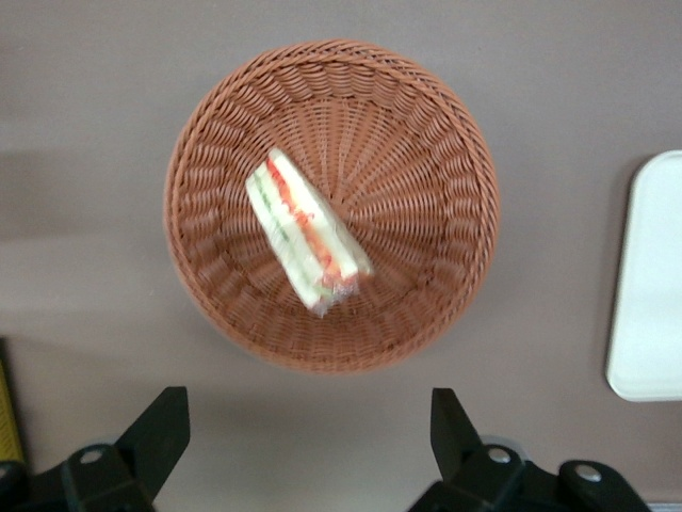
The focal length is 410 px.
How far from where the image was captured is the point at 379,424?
473 millimetres

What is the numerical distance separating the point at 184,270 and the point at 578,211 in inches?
15.12

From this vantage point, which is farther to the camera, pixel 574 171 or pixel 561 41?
pixel 574 171

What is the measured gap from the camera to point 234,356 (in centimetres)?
45.4

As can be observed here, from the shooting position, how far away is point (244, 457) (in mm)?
487

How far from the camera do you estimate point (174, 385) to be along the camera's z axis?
464mm

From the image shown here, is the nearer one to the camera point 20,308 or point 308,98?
point 308,98

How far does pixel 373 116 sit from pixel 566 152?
190 millimetres

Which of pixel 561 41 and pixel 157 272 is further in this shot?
pixel 157 272

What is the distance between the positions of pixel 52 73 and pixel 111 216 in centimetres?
13.8

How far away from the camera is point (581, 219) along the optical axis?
0.411 meters

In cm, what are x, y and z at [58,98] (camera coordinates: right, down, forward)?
(-27.0, -15.4, 38.8)

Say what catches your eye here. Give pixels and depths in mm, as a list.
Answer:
- cream tray (650, 276): 424 mm

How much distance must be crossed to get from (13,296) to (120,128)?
220 mm

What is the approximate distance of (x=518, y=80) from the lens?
380 millimetres

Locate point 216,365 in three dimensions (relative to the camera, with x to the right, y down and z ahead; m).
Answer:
(-0.141, 0.115, 0.457)

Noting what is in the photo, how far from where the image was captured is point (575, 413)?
467 millimetres

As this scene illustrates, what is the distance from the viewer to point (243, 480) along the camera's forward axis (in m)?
0.495
